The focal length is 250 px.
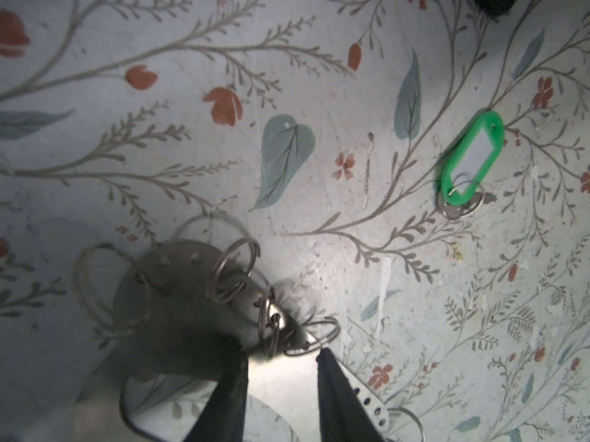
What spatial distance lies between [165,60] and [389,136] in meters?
0.086

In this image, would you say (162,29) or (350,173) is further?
(350,173)

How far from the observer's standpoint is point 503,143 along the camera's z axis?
134mm

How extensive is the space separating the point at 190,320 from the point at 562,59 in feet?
0.716

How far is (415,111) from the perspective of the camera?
11.0 centimetres

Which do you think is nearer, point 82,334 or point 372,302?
point 82,334

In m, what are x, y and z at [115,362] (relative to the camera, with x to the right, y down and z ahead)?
(-0.061, 0.045, 0.080)

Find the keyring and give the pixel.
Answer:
[471,160]

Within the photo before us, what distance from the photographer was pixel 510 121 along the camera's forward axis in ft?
0.438

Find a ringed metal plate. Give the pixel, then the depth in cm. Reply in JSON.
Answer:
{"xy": [172, 306], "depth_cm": 8.5}

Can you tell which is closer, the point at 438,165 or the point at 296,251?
the point at 296,251

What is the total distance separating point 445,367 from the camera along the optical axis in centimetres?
14.9

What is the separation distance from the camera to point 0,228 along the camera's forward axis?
0.063 metres

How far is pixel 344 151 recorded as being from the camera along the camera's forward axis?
100mm

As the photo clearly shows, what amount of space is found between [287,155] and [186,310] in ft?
0.209

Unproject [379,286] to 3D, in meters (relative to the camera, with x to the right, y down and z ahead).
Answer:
(0.039, 0.029, 0.119)

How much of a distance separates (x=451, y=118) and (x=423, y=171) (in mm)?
26

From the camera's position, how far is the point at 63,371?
0.246 ft

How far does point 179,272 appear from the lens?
83 mm
